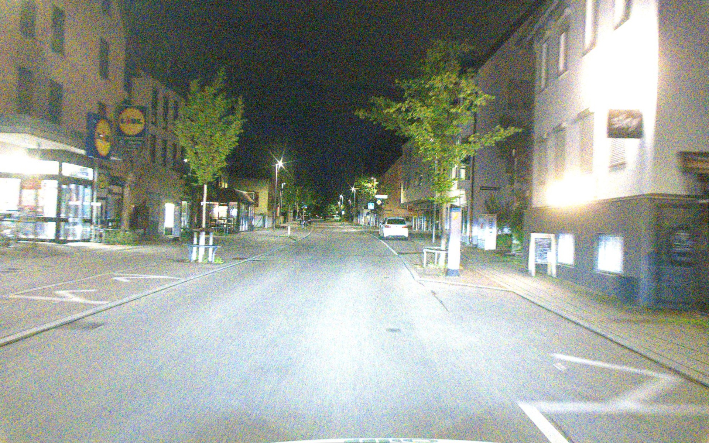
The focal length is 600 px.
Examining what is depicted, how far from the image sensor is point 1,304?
966cm

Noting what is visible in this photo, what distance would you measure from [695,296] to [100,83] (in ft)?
80.9

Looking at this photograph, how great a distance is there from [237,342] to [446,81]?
531 inches

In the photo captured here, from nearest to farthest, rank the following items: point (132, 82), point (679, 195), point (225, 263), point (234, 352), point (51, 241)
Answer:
1. point (234, 352)
2. point (679, 195)
3. point (225, 263)
4. point (51, 241)
5. point (132, 82)

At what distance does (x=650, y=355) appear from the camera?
6983mm

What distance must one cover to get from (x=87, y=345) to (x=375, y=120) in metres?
12.7

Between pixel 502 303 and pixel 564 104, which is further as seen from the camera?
pixel 564 104

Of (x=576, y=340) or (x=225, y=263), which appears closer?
(x=576, y=340)

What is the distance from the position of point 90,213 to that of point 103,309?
15175mm

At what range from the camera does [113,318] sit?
9.03m

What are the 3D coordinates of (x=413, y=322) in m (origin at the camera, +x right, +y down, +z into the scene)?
(0.82, 1.52, 9.11)

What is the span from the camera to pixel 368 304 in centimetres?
1098

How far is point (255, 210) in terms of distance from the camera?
182 feet

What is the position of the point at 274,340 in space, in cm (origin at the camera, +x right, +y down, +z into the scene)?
(-111, 150, 767)

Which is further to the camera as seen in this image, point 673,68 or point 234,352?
point 673,68

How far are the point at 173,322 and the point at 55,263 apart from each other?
897cm

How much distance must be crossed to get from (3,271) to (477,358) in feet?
38.7

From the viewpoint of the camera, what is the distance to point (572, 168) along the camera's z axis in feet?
52.0

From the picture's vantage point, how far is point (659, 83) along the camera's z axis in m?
11.2

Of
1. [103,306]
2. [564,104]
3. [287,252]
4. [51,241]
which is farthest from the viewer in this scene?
[287,252]

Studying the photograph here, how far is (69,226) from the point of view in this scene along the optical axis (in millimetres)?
21698

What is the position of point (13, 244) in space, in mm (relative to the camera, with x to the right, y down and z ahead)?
(-11835, 850, 20357)

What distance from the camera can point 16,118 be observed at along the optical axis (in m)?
20.5
